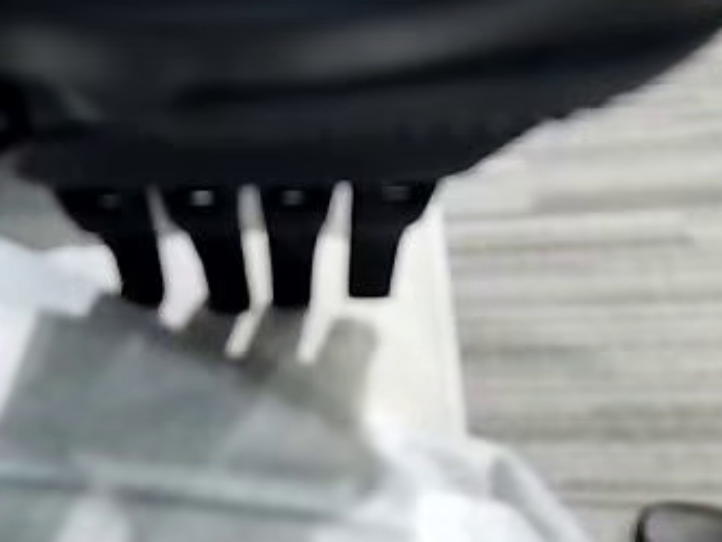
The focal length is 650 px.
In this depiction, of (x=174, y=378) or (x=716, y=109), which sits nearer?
(x=174, y=378)

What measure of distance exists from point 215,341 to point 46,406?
0.04m

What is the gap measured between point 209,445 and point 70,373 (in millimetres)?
33

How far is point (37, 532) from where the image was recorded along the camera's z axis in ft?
0.35

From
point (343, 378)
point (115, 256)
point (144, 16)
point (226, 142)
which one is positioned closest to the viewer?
point (144, 16)

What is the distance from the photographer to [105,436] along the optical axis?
123 millimetres

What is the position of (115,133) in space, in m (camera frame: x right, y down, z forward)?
(-0.025, -0.014, 0.066)

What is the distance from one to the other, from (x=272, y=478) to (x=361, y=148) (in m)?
0.08

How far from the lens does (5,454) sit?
0.368 feet

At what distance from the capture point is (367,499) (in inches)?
4.62

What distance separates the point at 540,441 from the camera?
0.58 metres

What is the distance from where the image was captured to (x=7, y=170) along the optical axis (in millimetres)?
67

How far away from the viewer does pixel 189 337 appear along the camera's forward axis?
14.5 centimetres

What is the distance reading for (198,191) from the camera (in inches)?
3.15

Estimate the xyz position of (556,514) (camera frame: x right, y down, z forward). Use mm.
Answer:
(41, 52, 140)

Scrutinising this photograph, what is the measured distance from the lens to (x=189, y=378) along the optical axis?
0.14 m

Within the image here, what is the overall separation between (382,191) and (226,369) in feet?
0.21

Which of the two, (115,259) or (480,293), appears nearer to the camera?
(115,259)

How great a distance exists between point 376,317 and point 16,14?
5.90 inches

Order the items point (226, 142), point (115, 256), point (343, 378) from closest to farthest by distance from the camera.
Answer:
1. point (226, 142)
2. point (115, 256)
3. point (343, 378)

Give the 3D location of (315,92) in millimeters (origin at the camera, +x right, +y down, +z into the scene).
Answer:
(-4, -15, 57)

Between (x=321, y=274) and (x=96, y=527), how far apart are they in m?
0.10

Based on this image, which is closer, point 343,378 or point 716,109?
point 343,378
